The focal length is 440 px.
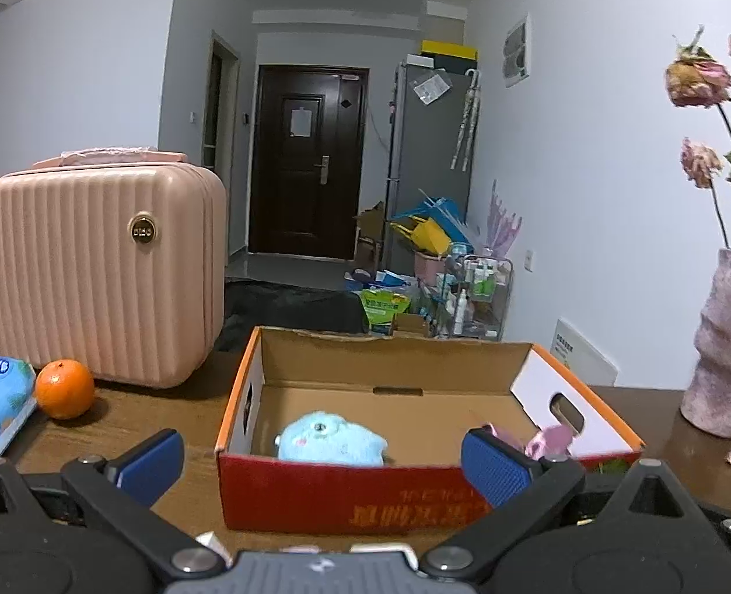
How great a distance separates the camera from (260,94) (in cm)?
433.6

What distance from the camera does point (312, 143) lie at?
4.512m

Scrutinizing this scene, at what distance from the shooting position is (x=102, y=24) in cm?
206.5

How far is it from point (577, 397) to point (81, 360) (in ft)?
1.716

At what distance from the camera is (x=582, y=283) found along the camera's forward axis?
1.329 meters

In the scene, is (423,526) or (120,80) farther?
(120,80)

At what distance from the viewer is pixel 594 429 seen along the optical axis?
354 mm

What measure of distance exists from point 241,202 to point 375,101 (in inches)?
71.23

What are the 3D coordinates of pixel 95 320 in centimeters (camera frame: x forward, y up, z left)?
(38.6, -2.0, 27.4)

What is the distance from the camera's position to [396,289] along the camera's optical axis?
283.1 cm

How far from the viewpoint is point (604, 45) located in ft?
3.661

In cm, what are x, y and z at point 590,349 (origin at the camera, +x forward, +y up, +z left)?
(120.3, -14.9, -69.2)

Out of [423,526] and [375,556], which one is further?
[423,526]

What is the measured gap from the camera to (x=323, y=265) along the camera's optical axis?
4597mm

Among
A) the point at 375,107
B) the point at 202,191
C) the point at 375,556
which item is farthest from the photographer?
the point at 375,107

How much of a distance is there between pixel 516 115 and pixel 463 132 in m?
0.822

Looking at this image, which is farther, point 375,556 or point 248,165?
point 248,165

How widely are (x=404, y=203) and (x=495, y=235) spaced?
84.6 cm

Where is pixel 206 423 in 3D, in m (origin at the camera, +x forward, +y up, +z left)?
(0.388, -0.122, 0.152)

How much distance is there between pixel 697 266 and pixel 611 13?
88.7cm

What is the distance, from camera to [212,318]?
462mm

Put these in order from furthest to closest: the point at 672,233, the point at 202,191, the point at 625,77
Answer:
the point at 625,77, the point at 672,233, the point at 202,191

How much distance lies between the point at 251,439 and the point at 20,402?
0.750 ft
